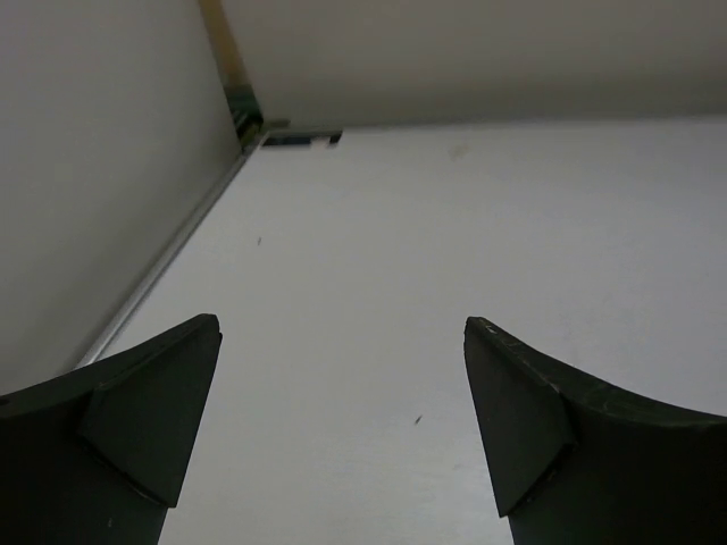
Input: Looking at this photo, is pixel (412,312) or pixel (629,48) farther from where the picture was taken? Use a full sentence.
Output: In terms of distance to the camera, between pixel (412,312) and pixel (629,48) the larger belongs to pixel (629,48).
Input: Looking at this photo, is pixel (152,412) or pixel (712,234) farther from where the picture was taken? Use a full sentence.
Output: In terms of distance to the camera, between pixel (152,412) and pixel (712,234) the larger belongs to pixel (712,234).
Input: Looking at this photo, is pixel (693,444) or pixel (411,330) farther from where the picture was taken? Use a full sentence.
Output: In terms of distance to the camera, between pixel (693,444) and pixel (411,330) the larger belongs to pixel (411,330).
